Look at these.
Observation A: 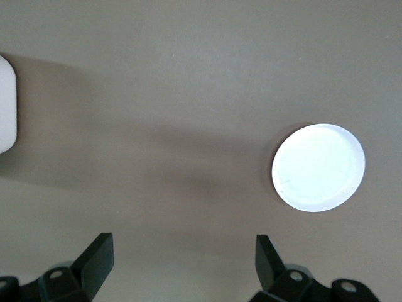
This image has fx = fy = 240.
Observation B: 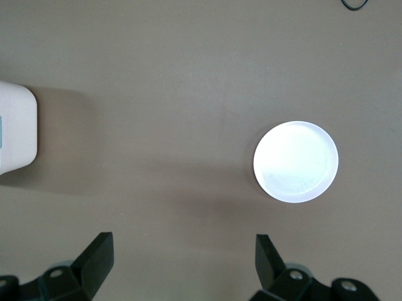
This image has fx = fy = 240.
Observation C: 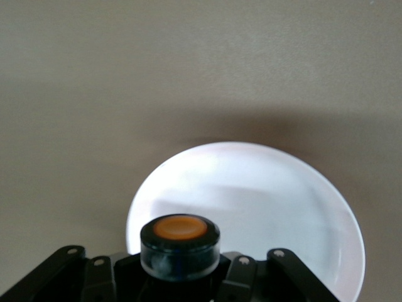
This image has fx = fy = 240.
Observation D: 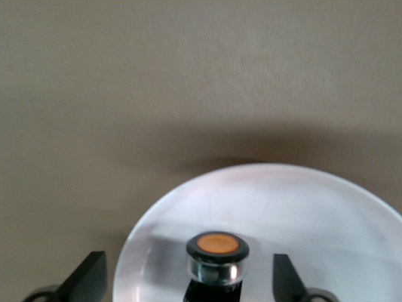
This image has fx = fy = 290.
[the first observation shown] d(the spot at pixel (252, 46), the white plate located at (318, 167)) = 27.7 cm
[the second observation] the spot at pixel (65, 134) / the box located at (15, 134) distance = 10.0 cm
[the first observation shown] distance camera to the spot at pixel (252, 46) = 45.2 cm
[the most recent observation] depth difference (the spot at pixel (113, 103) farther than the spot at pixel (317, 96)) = 2.5 cm
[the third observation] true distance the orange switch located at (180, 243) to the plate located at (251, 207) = 10.7 cm
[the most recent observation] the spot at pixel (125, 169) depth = 18.4 cm
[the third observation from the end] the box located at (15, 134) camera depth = 50.9 cm
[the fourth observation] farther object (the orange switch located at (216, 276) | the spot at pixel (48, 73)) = the spot at pixel (48, 73)
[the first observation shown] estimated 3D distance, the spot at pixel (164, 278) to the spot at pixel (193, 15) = 57.0 cm
